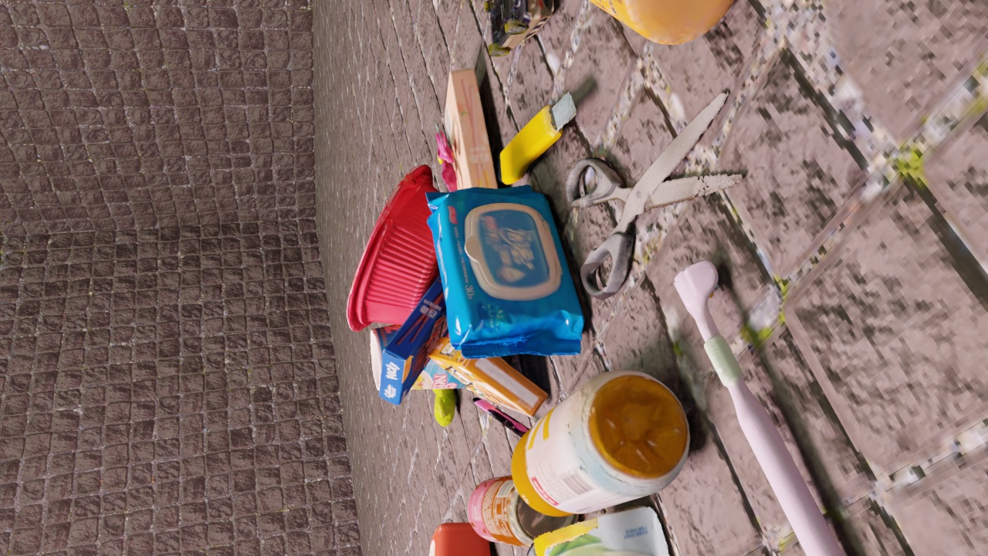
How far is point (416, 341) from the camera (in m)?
0.71
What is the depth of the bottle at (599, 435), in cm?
44.6
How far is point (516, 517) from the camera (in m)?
0.57
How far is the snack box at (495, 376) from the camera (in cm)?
64.1
